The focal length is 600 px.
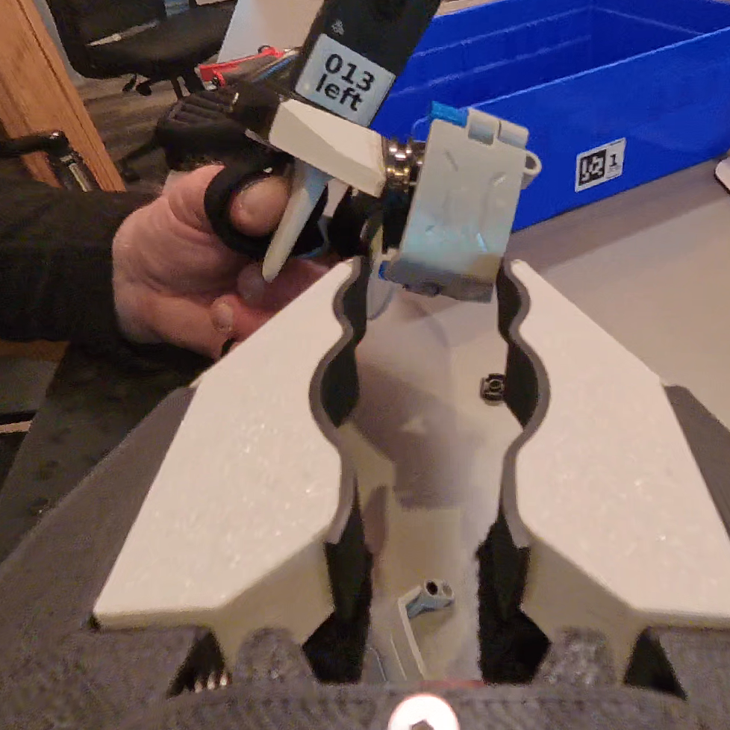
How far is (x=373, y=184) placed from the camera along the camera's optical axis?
0.151m

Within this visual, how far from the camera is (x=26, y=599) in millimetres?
70

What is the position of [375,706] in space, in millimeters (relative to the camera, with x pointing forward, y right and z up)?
(54, 2, -29)

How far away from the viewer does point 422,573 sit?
9.79 inches

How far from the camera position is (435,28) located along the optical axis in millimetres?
495

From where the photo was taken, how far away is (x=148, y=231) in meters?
0.278

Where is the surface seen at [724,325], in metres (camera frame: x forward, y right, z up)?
(0.308, 0.199, 0.023)

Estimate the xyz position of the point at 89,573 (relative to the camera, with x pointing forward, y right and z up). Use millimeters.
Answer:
(71, -29, -22)

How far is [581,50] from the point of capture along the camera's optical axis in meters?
0.541

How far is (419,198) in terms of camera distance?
0.436ft

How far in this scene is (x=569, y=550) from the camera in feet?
0.224

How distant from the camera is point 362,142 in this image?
164 mm
